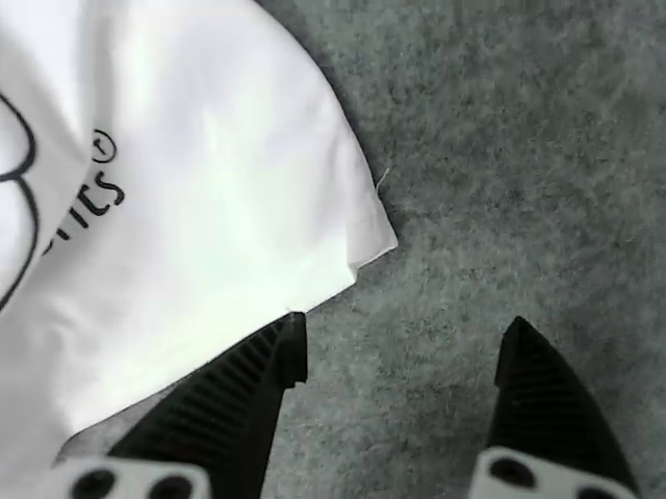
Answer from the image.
**please estimate depth for pixel (548, 282)
(A) 34 cm
(B) 17 cm
(C) 9 cm**
B

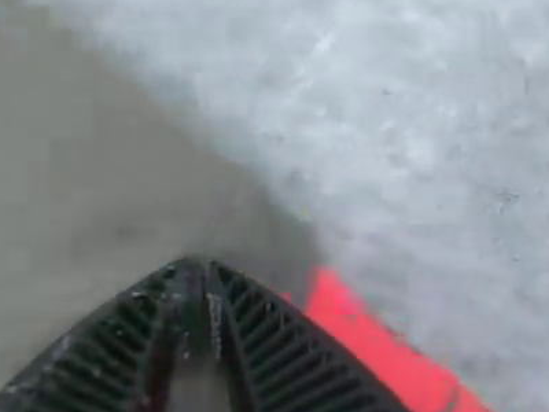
**please estimate depth for the red shirt @ (428, 390)
(A) 33 cm
(B) 7 cm
(C) 16 cm
(D) 71 cm**
C

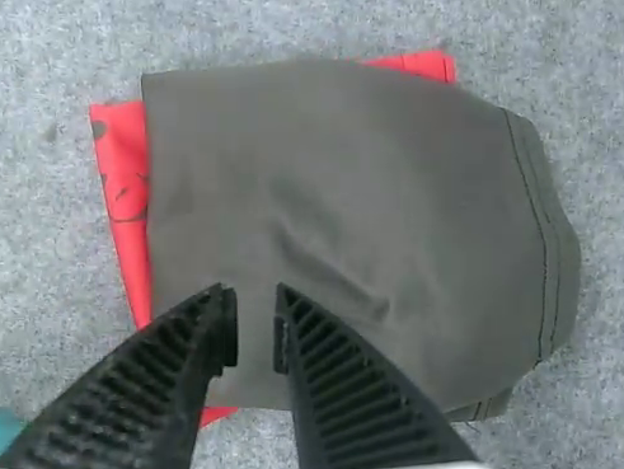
**please estimate depth for the folded dark olive shirt @ (355, 210)
(A) 12 cm
(B) 107 cm
(C) 25 cm
(D) 51 cm**
C

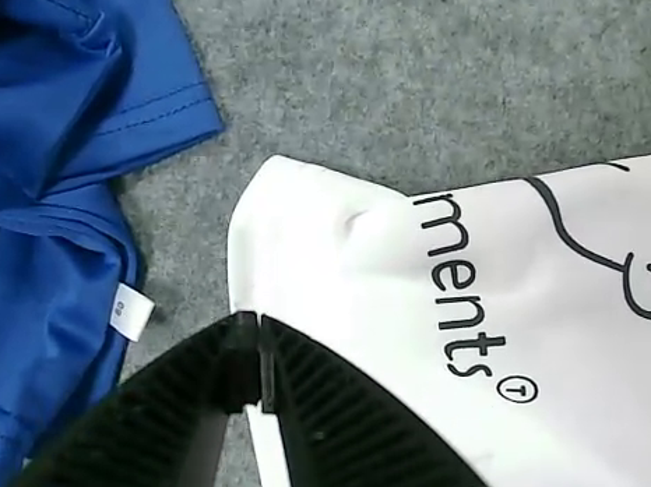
**please estimate depth for the white shirt @ (548, 310)
(A) 7 cm
(B) 4 cm
(C) 19 cm
(D) 12 cm**
C

